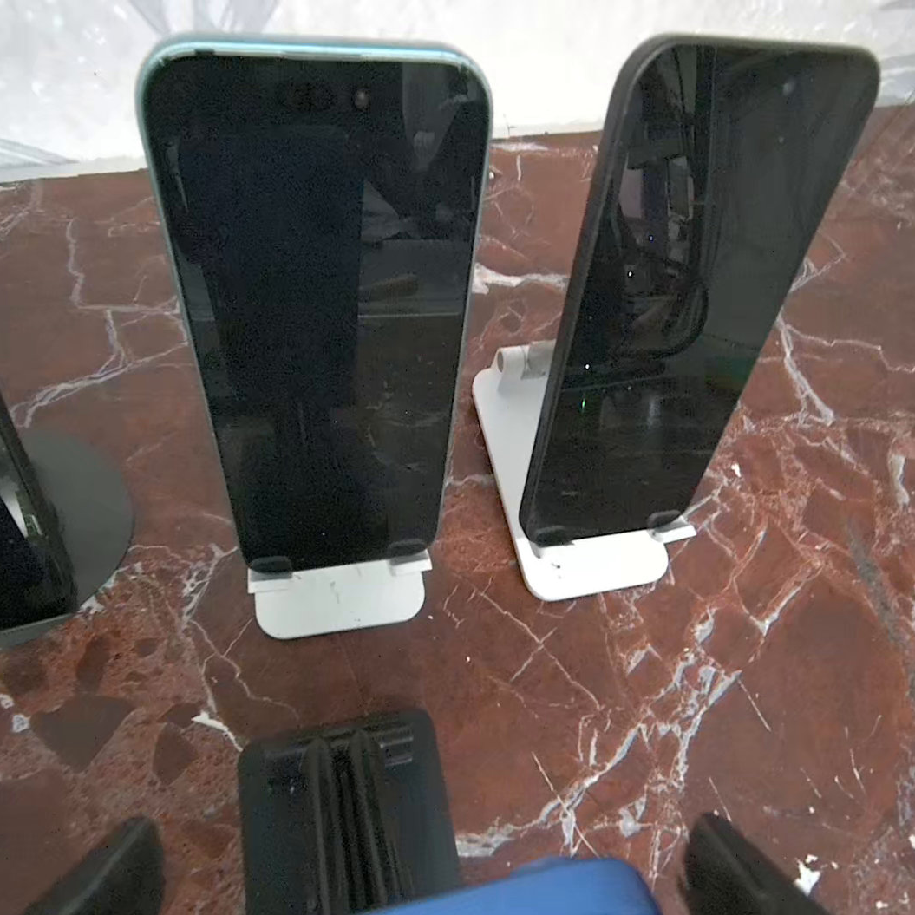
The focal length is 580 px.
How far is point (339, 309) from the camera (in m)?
0.145
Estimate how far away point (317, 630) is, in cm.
22.5
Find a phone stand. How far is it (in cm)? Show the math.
Pixel: (366, 594)
Endpoints: (255, 605), (424, 588)
Span in pixels = √((424 - 255)² + (605 - 588)²) = 170 px
Physical span ≈ 6.6 cm
Depth = focal length · physical span / span in pixels = 580 · 6.6 / 170 = 22.5 cm
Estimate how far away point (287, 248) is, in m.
0.132
